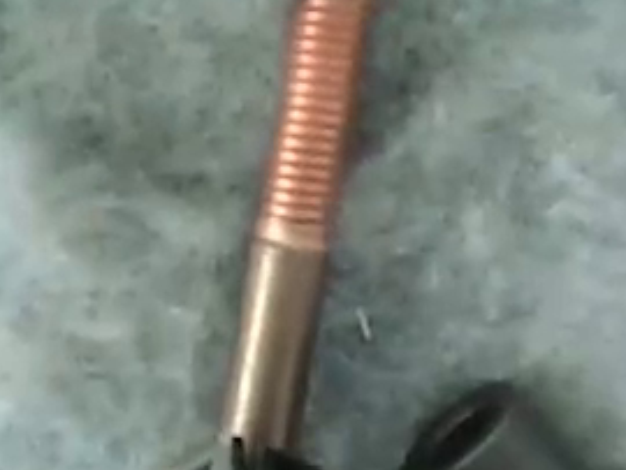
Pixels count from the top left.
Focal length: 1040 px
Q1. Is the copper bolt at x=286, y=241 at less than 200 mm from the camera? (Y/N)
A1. Y.

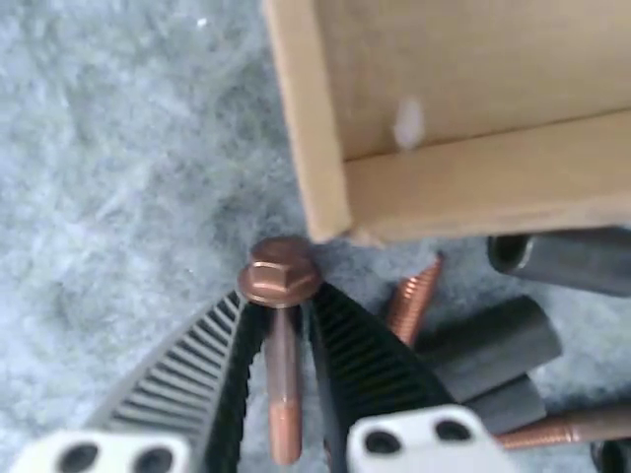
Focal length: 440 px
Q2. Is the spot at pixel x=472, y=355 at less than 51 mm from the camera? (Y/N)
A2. N.

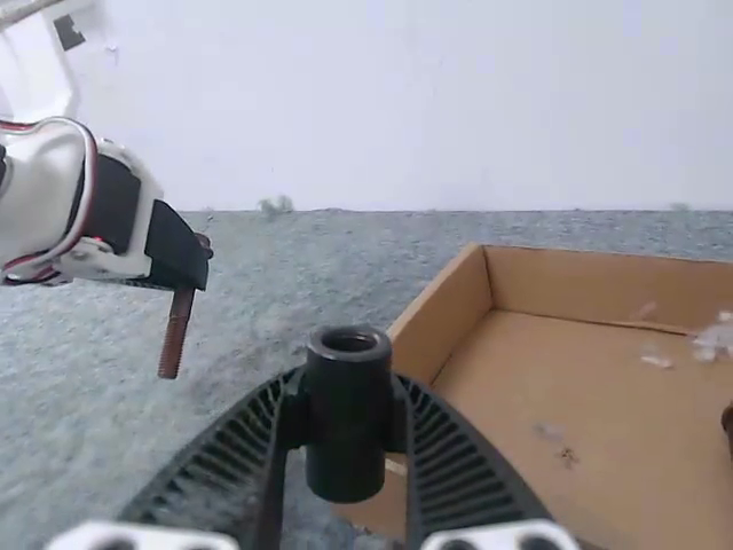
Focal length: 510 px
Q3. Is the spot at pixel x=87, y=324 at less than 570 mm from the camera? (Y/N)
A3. Y.

